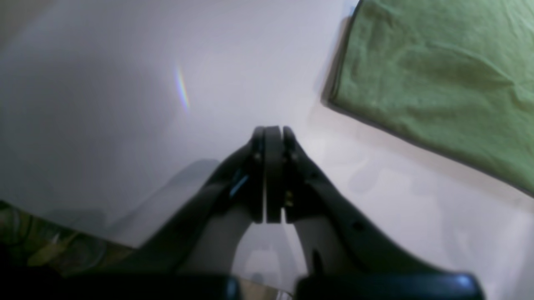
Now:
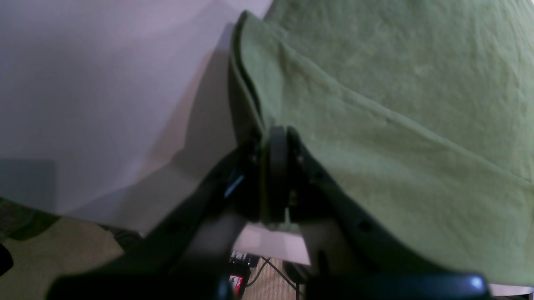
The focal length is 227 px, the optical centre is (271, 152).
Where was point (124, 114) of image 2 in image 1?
[196, 185]
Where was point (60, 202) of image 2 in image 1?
hidden
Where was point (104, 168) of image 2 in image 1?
hidden
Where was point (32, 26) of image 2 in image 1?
[147, 134]
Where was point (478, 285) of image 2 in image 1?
on the gripper
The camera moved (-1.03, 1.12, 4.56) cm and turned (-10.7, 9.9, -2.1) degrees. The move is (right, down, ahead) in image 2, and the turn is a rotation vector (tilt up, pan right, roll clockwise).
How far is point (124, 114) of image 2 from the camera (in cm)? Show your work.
In image 1: (196, 185)
Lens distortion: small
Without the rotation = (196, 185) rotated by (10.7, -9.9, 2.1) degrees = (150, 139)
Parallax in x = 150 − 124 = 26 px
Pixels from centre = 150 − 271 = -121 px
Depth = (focal length × move right − pixels from centre × move ahead) ÷ parallax = (227 × (-1.03) − (-121) × 4.56) ÷ 26 = (-233.81 − (-551.76)) ÷ 26 = 317.95 ÷ 26 = 12.2 cm
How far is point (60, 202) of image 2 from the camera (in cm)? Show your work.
In image 1: hidden, so can't triangulate
Estimated depth ≈ 11.1 cm
